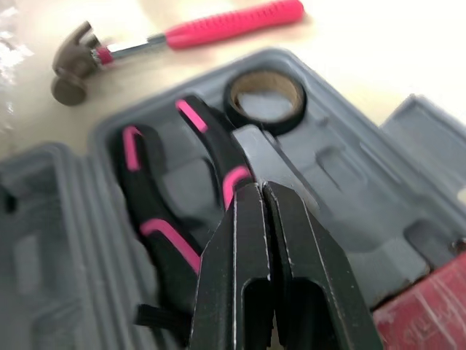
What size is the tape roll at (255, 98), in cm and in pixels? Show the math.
Physical size: about 4.2 cm
Edges: (224, 92), (304, 109)
Apparent size = sqrt((304 - 224)^2 + (109 - 92)^2) = 82 px
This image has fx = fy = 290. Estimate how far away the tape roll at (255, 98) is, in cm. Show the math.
Depth = focal length * physical size / apparent size = 290 * 4.2 / 82 = 14.9 cm
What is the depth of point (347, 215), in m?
0.110
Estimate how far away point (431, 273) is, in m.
0.095
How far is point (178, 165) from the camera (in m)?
0.136
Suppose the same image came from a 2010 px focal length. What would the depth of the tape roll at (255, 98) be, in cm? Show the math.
Depth = focal length * physical size / apparent size = 2010 * 4.2 / 82 = 103.0 cm
